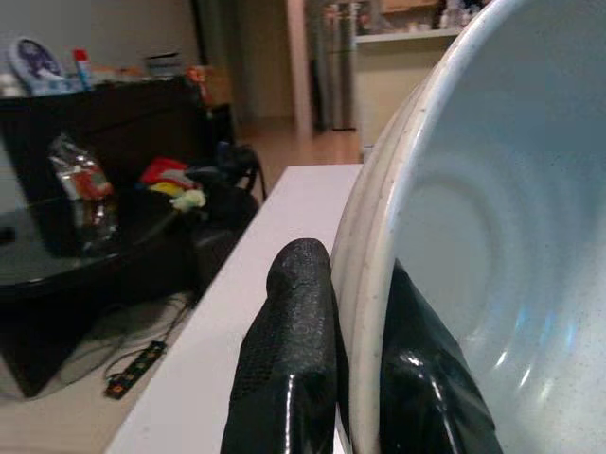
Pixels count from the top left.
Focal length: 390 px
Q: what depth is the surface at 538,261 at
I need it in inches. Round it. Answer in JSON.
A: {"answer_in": 5}
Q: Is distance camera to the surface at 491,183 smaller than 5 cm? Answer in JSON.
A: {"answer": false}
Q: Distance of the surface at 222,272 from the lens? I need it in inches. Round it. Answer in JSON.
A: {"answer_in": 17}
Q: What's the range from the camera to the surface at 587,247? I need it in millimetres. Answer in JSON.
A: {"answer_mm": 133}
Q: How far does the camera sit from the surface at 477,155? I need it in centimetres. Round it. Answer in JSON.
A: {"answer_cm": 11}
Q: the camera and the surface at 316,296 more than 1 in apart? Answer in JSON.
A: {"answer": true}
